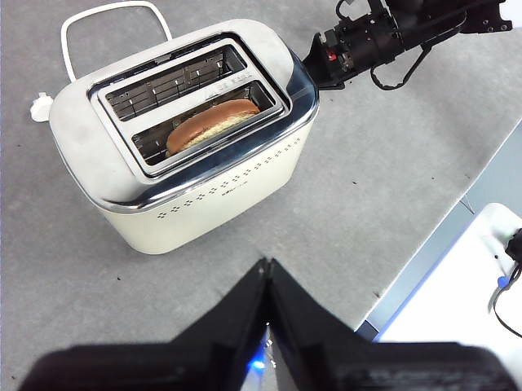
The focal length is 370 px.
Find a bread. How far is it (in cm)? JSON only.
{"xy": [207, 124], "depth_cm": 33.8}
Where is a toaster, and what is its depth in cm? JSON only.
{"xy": [112, 118], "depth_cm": 34.3}
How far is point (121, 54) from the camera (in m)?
0.592
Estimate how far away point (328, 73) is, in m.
0.519
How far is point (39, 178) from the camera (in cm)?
49.9
